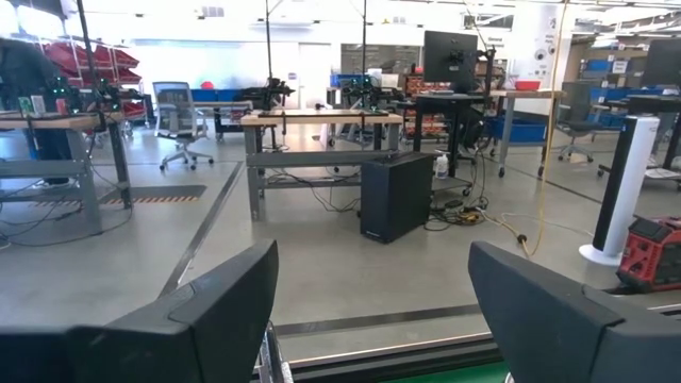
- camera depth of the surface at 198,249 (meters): 2.09
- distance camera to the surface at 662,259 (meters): 1.67
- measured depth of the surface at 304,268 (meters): 1.92
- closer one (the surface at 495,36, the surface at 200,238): surface at 200,238
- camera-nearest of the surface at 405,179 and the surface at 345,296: surface at 345,296
